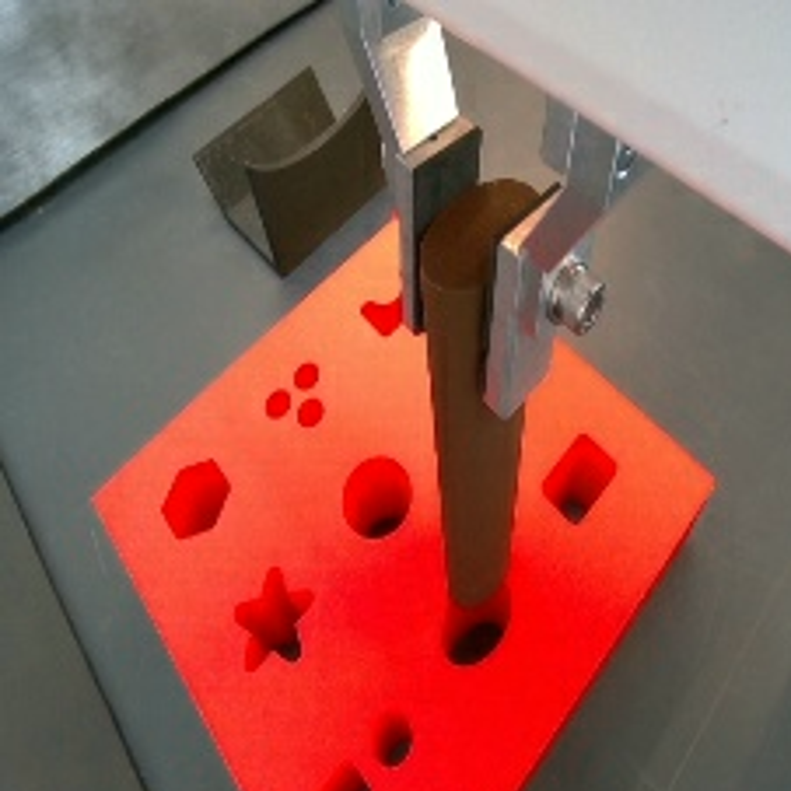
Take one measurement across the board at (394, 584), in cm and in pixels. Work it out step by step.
Actual span ≈ 22.9 cm
Edge pixels: (194, 403), (556, 732)
Span in the image = √((556 - 194)² + (732 - 403)²) = 489 px
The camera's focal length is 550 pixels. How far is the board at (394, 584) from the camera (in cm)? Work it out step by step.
Distance = focal length · actual span / span in the image = 550 · 22.9 / 489 = 25.8 cm
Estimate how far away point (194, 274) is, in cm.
42.6
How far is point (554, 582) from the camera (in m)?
0.251
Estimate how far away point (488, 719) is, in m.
0.229
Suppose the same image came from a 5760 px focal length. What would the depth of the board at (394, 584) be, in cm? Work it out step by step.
Distance = focal length · actual span / span in the image = 5760 · 22.9 / 489 = 269.7 cm
